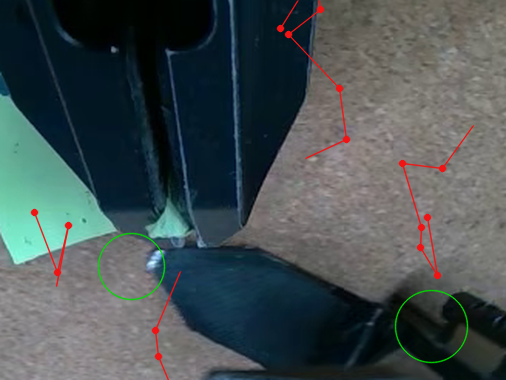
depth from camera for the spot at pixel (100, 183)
7.5 cm

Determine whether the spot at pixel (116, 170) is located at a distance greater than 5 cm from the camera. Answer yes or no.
Yes

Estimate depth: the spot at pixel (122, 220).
8.4 cm

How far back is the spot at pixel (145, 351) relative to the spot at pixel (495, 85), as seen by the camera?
5.2 cm

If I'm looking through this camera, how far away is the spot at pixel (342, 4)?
13.1 cm

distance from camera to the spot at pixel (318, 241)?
17.4 cm

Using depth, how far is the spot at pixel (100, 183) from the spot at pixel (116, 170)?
0.4 cm

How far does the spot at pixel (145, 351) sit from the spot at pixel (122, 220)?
12.6 cm

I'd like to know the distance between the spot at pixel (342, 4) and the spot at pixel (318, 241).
6.9 cm

